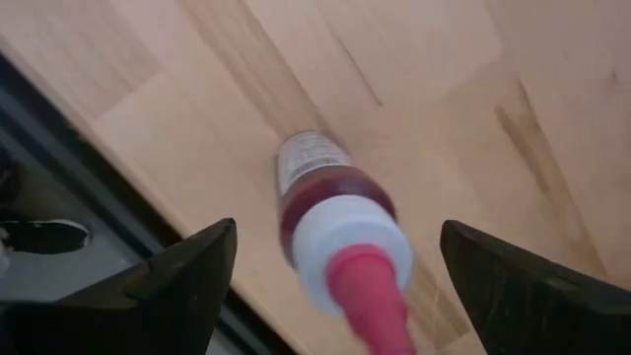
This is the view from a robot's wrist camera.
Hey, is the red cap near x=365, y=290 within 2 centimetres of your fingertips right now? Nope
